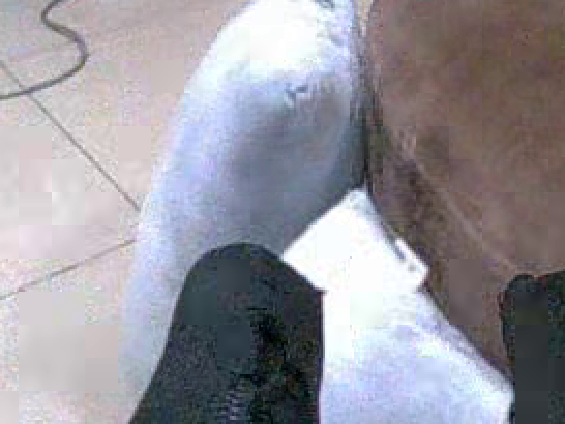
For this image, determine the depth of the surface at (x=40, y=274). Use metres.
0.988 metres
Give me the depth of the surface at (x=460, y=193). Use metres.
0.424 metres
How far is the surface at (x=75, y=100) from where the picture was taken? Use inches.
51.4 inches
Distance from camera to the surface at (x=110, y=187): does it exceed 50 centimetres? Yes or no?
Yes
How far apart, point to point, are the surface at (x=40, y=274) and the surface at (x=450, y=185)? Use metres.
0.669 metres
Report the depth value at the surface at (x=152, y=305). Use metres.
0.667 metres
